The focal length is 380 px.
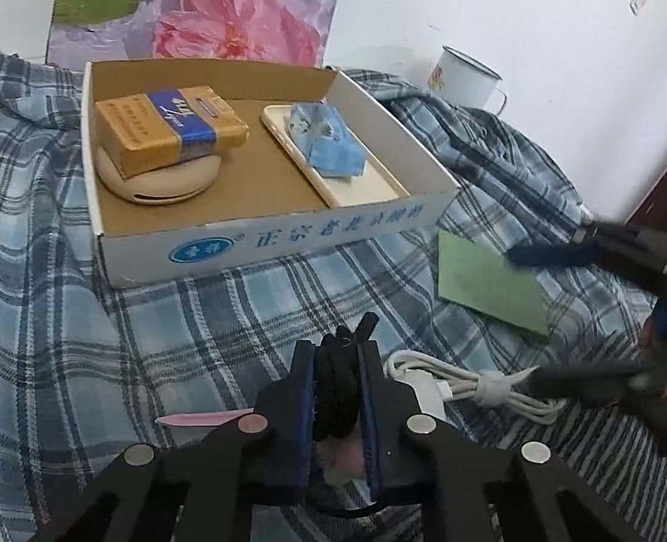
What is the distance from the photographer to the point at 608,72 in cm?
81.6

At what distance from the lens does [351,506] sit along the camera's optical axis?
0.426 ft

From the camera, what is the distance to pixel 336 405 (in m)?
0.111

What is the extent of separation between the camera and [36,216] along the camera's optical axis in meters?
0.152

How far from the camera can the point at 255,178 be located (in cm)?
24.4

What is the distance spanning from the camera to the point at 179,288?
0.551 ft

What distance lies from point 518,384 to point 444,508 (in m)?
0.147

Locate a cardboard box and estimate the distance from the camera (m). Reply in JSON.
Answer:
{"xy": [275, 234], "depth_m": 0.183}

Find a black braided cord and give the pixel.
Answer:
(336, 392)

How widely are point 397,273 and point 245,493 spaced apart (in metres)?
0.185

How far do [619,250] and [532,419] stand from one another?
10.8 cm

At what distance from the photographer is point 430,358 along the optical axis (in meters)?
0.183

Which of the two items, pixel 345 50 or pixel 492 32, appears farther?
pixel 492 32

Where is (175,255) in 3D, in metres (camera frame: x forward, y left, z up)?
(0.156, 0.070, 0.006)

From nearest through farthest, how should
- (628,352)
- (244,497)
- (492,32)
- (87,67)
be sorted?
(244,497), (87,67), (628,352), (492,32)

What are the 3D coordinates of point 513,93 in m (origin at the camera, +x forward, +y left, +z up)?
(0.730, -0.423, 0.412)

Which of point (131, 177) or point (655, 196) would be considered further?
point (655, 196)

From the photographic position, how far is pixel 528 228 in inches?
12.65

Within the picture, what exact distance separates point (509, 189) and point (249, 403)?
35.5 cm
